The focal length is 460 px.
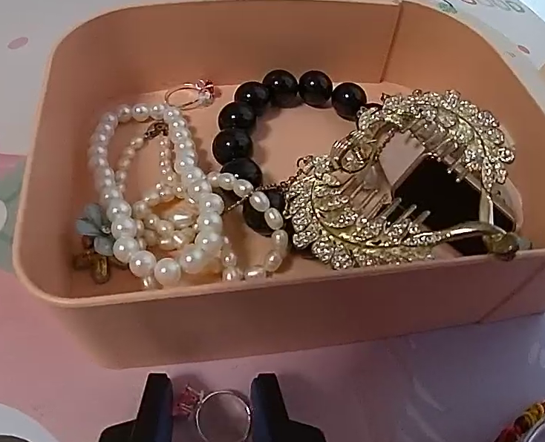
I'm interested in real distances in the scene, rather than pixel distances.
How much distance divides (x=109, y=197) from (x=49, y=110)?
0.035 metres

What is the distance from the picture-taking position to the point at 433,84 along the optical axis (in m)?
0.208

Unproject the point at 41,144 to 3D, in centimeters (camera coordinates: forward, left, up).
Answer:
(11.7, 6.4, 2.3)

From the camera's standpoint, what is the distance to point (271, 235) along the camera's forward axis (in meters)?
0.153

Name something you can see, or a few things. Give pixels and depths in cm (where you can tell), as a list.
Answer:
- pink stone (218, 415): 12.1 cm
- black bead bracelet (266, 121)
- gold hair clip (400, 187)
- pink box (356, 321): 12.3 cm

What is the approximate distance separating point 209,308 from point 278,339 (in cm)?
3.1

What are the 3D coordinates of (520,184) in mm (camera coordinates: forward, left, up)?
(167, -102, 17)

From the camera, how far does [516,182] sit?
170mm

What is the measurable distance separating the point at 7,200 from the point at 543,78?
328 millimetres

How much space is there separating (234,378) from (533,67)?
0.963 ft

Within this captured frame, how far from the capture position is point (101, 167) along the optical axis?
0.497 feet

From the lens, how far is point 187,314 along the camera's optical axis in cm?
10.1

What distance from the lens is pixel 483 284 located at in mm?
119

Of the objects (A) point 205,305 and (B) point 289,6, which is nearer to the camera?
(A) point 205,305

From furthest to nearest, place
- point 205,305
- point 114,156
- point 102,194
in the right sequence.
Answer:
point 114,156, point 102,194, point 205,305

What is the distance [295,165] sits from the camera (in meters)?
0.178

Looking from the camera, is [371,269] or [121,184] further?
[121,184]

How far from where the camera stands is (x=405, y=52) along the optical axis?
0.204m
